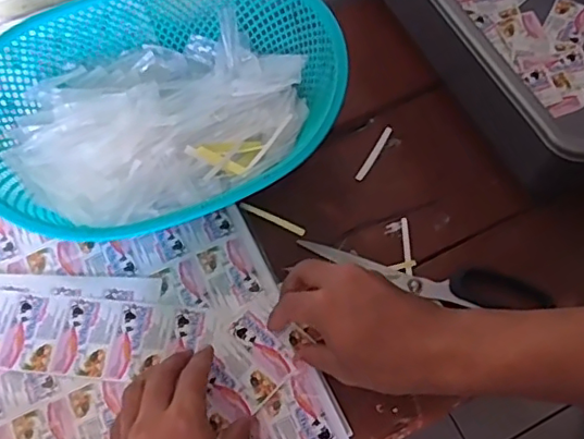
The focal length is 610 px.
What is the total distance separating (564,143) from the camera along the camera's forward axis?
43.4 centimetres

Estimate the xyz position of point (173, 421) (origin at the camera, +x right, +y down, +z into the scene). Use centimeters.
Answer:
(-7.4, 12.8, 38.9)

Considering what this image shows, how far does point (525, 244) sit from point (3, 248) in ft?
1.533

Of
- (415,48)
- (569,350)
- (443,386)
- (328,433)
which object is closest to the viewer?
(569,350)

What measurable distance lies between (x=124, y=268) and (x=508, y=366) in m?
0.331

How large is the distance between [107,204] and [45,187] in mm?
56

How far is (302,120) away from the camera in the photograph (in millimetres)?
555

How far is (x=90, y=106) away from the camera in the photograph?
1.748 ft

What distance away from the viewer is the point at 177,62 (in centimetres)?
59.4

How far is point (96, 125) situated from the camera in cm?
52.1

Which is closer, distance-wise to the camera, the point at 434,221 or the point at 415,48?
the point at 434,221

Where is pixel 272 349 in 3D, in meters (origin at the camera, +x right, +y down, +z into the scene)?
(-0.015, 0.106, 0.496)

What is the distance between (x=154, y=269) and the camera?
536mm

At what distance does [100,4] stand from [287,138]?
204mm

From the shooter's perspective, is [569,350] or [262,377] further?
[262,377]

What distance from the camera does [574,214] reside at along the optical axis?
0.529 meters

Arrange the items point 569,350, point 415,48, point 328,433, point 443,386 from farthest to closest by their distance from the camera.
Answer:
point 415,48, point 328,433, point 443,386, point 569,350

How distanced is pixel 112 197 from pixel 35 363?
0.493 ft

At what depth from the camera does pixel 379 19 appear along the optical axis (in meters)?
0.658

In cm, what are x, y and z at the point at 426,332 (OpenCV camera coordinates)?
(8.8, 7.4, 39.0)

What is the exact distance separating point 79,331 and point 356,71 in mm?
393

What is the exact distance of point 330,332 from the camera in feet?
1.358

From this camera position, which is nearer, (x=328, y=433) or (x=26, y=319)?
(x=328, y=433)
